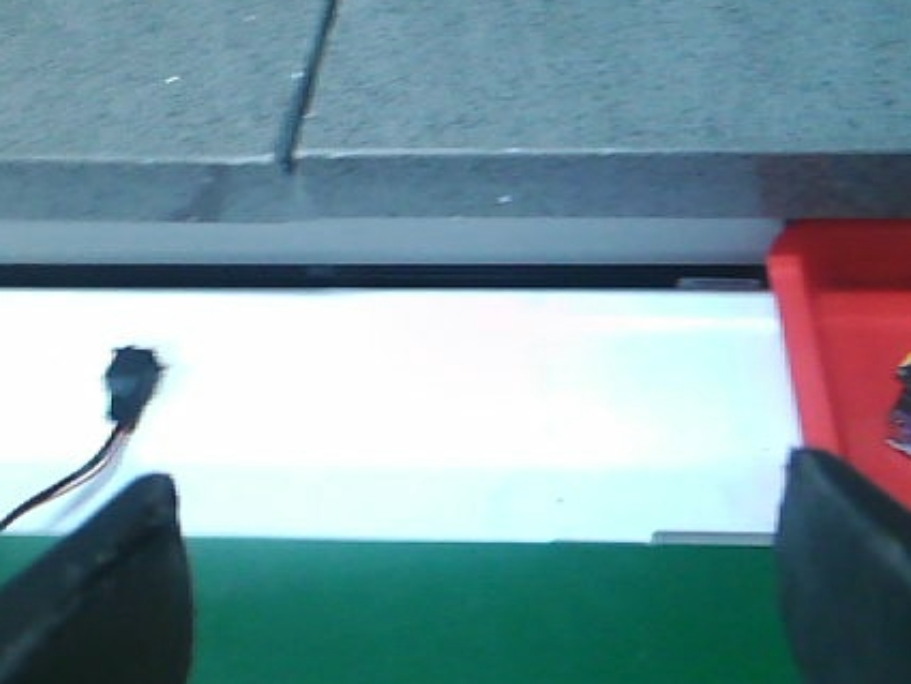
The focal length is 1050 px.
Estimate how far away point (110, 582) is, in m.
0.091
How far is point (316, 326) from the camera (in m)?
0.510
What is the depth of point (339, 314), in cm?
51.4
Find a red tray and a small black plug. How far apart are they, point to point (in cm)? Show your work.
Red tray: at (856, 284), depth ≈ 49.1 cm
Small black plug: at (131, 374), depth ≈ 48.2 cm
Difference across the image ≈ 33.5 cm
Depth difference = 49.1 - 48.2 = 0.9 cm
Total distance = √(difference across the image² + depth difference²) = √(33.5² + 0.9²) = 33.5 cm
